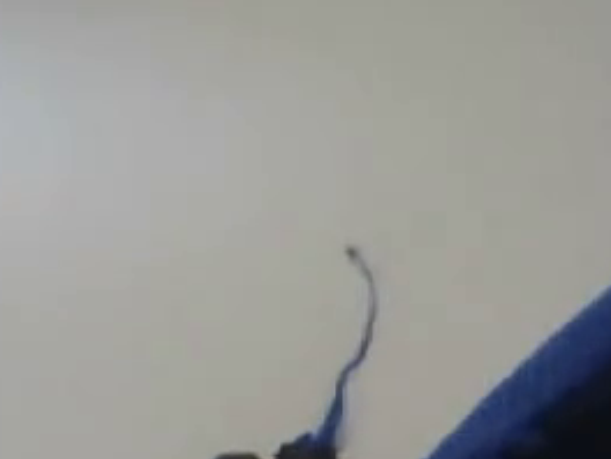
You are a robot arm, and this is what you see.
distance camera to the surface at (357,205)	32.8 cm
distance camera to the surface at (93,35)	39.0 cm
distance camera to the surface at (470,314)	30.7 cm
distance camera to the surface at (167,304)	36.8 cm
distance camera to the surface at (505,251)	30.2 cm
